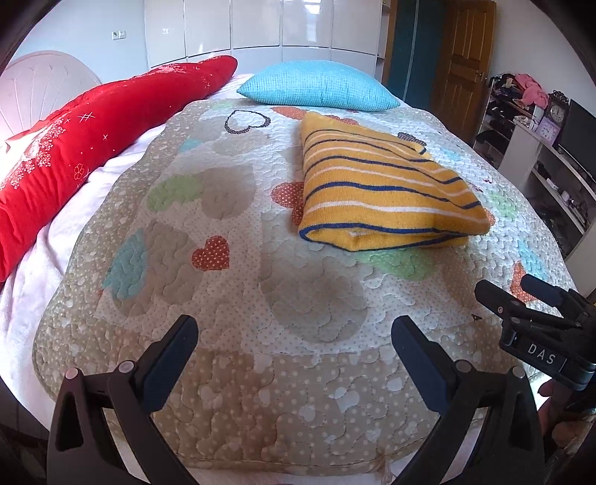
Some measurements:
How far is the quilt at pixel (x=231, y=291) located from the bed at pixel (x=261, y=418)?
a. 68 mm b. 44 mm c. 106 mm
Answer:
c.
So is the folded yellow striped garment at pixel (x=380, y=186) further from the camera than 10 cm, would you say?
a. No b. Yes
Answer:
b.
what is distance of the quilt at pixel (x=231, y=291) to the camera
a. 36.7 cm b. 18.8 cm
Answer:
b.
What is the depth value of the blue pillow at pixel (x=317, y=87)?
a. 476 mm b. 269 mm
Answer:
a.
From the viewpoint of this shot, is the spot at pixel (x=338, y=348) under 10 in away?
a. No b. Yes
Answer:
b.
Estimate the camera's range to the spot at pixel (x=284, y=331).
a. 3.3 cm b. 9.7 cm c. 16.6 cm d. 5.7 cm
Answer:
c.
